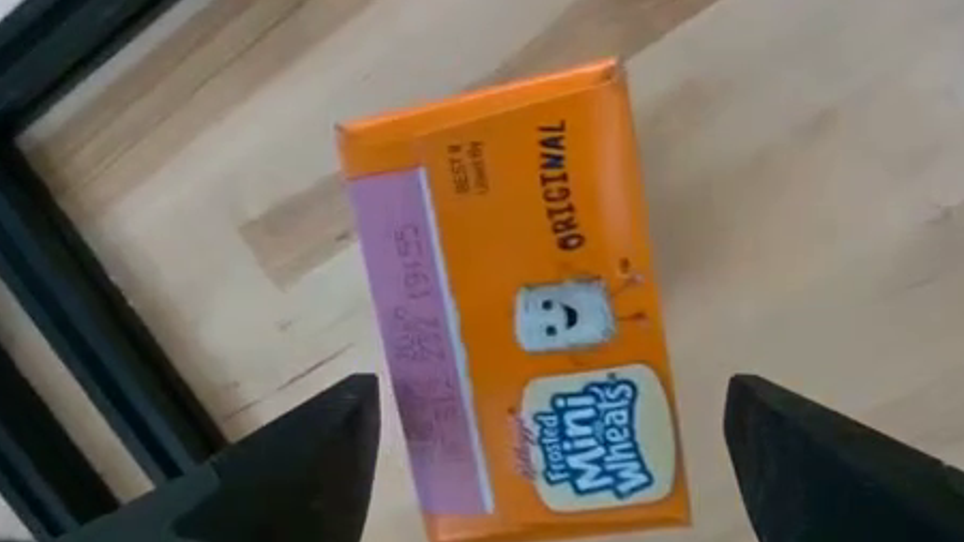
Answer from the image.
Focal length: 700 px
<question>distance from fingertips to the orange box located at (491,174)?
A) 7.8 cm
B) 16.0 cm
C) 3.8 cm
D) 32.8 cm</question>
<answer>C</answer>
